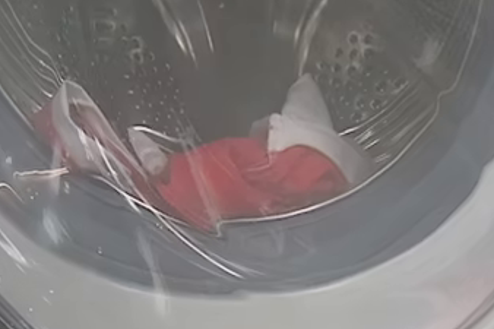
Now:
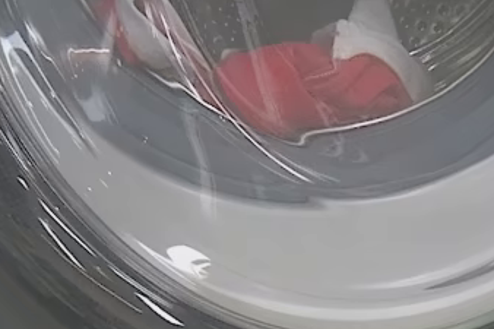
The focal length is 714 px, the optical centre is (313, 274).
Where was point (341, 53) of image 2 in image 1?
[275, 146]
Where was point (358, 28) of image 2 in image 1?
[291, 120]
